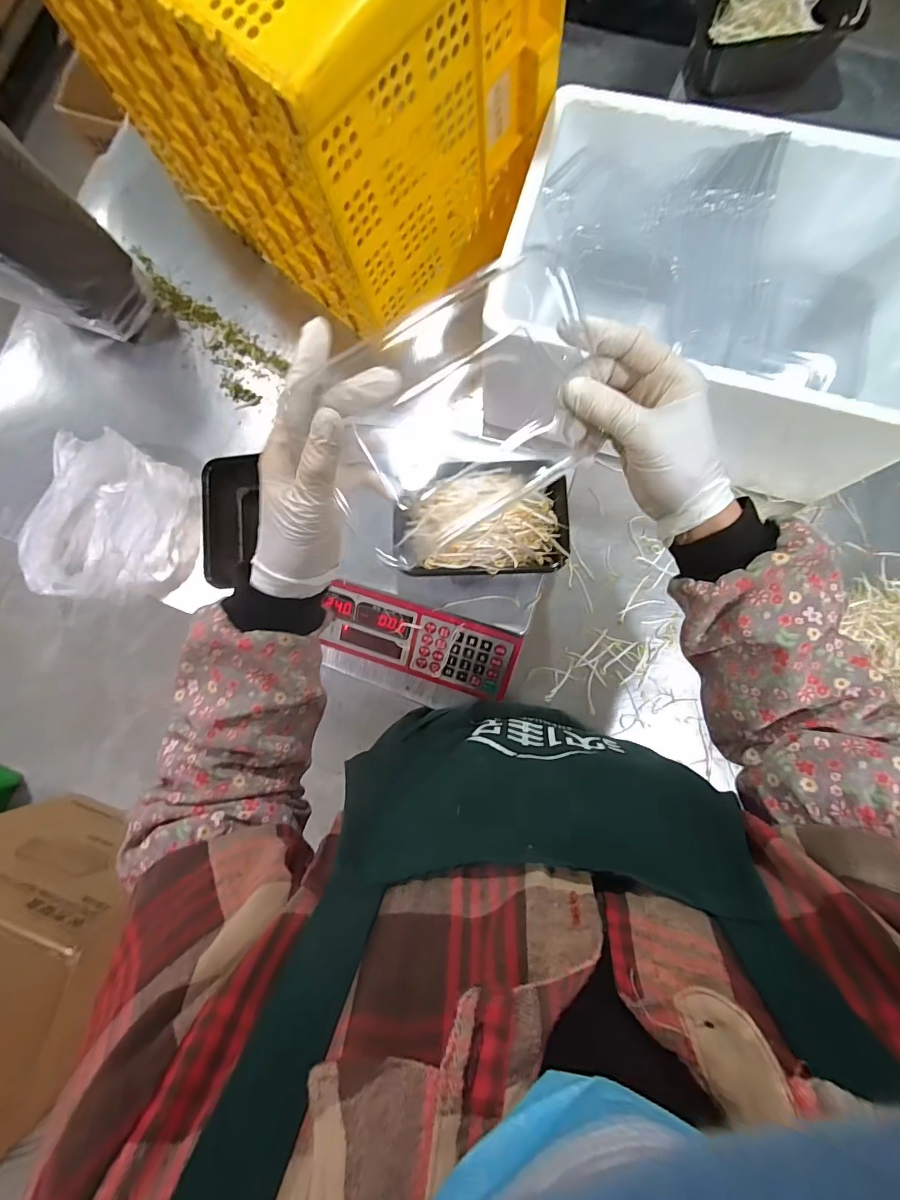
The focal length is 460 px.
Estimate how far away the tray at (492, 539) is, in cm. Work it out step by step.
Edges: (393, 523), (568, 516)
True size ≈ 18.0 cm
Apparent size = sqrt((568 - 393)^2 + (523 - 516)^2) = 175 px
Depth = focal length * true size / apparent size = 460 * 18.0 / 175 = 47.3 cm
